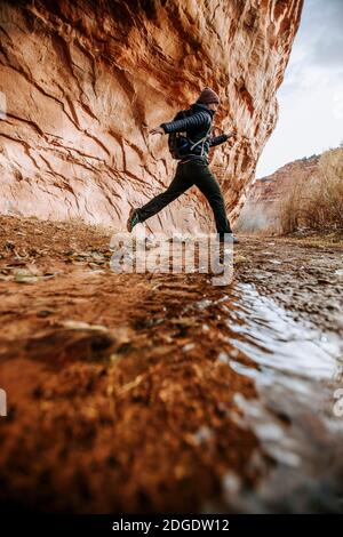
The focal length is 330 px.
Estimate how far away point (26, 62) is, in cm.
486.9
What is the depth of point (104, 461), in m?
1.000
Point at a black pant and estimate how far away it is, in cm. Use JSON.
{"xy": [185, 183], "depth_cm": 364.1}
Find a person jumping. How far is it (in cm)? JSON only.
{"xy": [192, 163], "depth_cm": 349.4}
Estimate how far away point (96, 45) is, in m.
5.341
